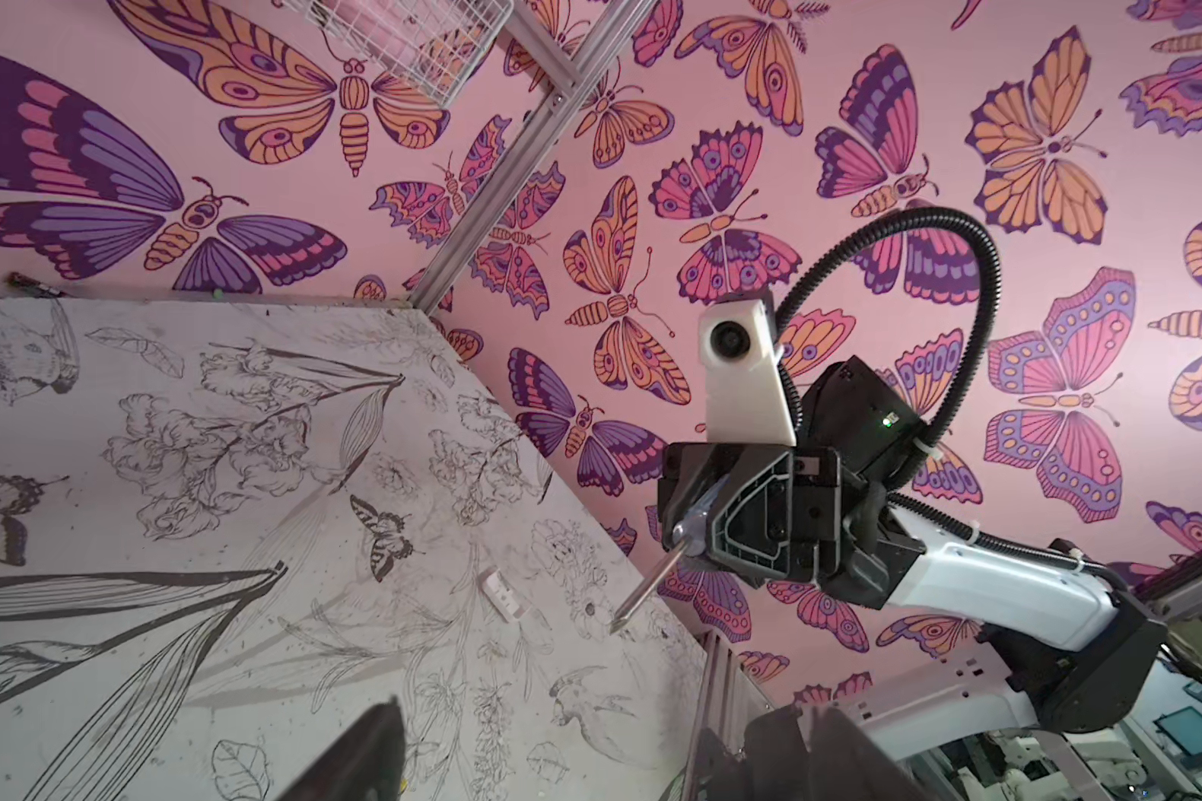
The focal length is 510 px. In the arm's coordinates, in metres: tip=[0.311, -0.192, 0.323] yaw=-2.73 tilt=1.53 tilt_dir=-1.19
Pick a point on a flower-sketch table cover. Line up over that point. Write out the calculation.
Flower-sketch table cover: at (229, 496)
Spot straight below the gripper: below the image
Gap right in the image ~ -0.128 m
Gap up in the image ~ 0.294 m
Image right, in the arm's axes = (cos(yaw), sin(yaw)) = (cos(-2.73), sin(-2.73)) = (-0.916, -0.400)
Image up, in the arm's axes = (-sin(yaw), cos(yaw)) = (0.400, -0.916)
Move = gap right * image right + gap up * image up = -0.128 * (-0.916, -0.400) + 0.294 * (0.400, -0.916) = (0.235, -0.218) m
New position = tip + move = (0.311, -0.192) + (0.235, -0.218) = (0.546, -0.410) m
Distance to move = sqrt(0.235**2 + (-0.218)**2) = 0.321 m
Already lined up (within 0.02 m)? 0.321 >= 0.02, so no
